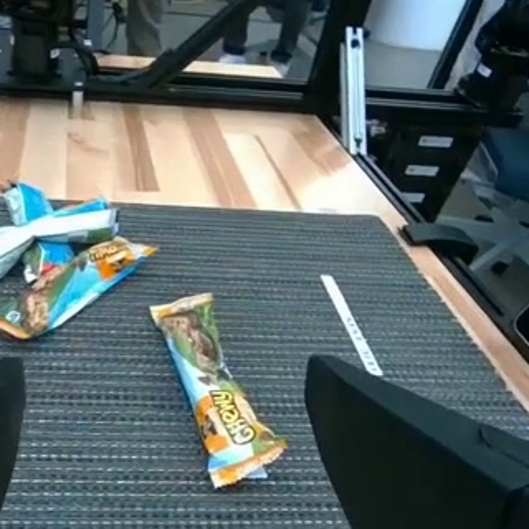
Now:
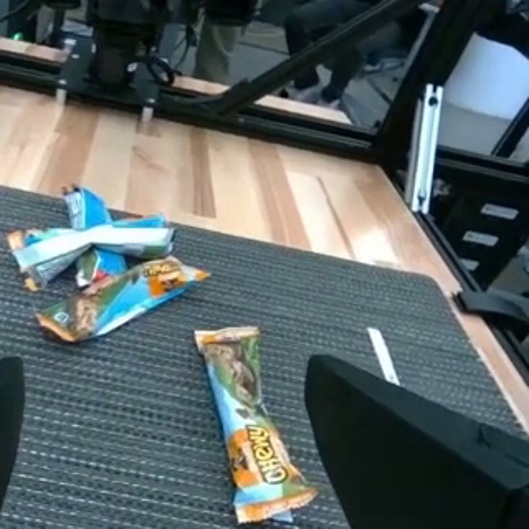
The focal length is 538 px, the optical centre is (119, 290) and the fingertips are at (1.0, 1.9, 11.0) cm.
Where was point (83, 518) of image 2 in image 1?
[61, 511]
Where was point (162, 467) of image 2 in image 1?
[134, 446]
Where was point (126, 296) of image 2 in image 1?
[76, 284]
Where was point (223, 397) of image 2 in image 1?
[185, 367]
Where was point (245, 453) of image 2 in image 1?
[212, 419]
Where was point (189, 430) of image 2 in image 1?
[156, 406]
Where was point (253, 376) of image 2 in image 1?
[212, 342]
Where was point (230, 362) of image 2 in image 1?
[187, 332]
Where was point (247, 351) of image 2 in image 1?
[202, 318]
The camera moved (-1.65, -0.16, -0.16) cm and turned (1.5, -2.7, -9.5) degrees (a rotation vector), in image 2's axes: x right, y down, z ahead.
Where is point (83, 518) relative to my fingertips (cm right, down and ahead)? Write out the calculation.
In image 1: (61, 511)
Lens distortion: small
Without the rotation = (61, 511) rotated by (-1.5, 2.7, 9.5) degrees = (49, 516)
Parallax in x = 49 - 83 = -34 px
Pixels from centre = 49 - 119 = -70 px
Depth = (focal length × move right - pixels from centre × move ahead) / parallax = (538 × (-1.65) - (-70) × (-0.16)) / (-34) = (-887.7 - 11.2) / (-34) = -898.9 / (-34) = 26.4 cm
Right of the camera = (x - centre x) × depth / focal length = (83 - 119) × 26.4 / 538 = -1.8 cm
Down from the camera = (y - centre y) × depth / focal length = (518 - 290) × 26.4 / 538 = 11.2 cm
From the fingertips = (right, down, depth) - fingertips = (-1.8, 11.2, 26.4) - (1.0, 1.9, 11.0) = (-2.8, 9.3, 15.4) cm
Between the fingers? no
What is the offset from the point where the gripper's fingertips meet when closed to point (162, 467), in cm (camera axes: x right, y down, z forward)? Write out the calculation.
In image 1: (134, 446)
Lens distortion: small
Without the rotation = (134, 446) rotated by (-1.5, 2.7, 9.5) degrees = (132, 464)
Parallax in x = 132 - 162 = -30 px
Pixels from centre = 132 - 119 = 13 px
Depth = (focal length × move right - pixels from centre × move ahead) / parallax = (538 × (-1.65) - 13 × (-0.16)) / (-30) = (-887.7 - (-2.08)) / (-30) = -885.62 / (-30) = 29.5 cm
Right of the camera = (x - centre x) × depth / focal length = (162 - 119) × 29.5 / 538 = 2.4 cm
Down from the camera = (y - centre y) × depth / focal length = (467 - 290) × 29.5 / 538 = 9.7 cm
From the fingertips = (right, down, depth) - fingertips = (2.4, 9.7, 29.5) - (1.0, 1.9, 11.0) = (1.4, 7.8, 18.5) cm
Between the fingers? no
